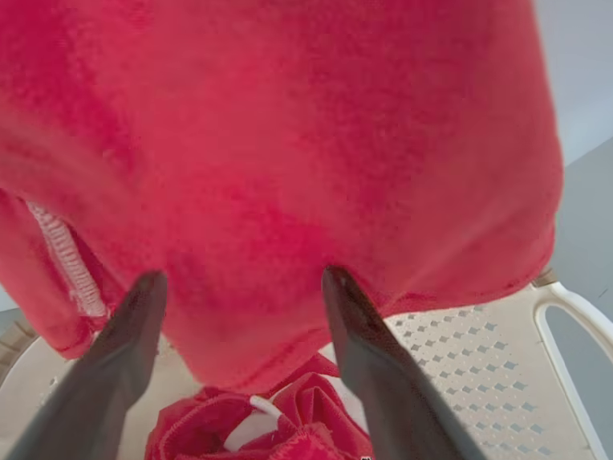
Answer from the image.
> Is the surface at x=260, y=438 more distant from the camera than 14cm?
Yes.
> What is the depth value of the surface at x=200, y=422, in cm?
Estimated at 22.3cm.
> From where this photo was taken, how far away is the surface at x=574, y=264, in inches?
Depth: 15.0in.
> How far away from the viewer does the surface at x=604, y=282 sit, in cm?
It's about 38.3cm away.
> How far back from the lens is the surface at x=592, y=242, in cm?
I'd estimate 39.6cm.
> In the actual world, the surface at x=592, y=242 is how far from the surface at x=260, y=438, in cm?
Roughly 36.0cm.
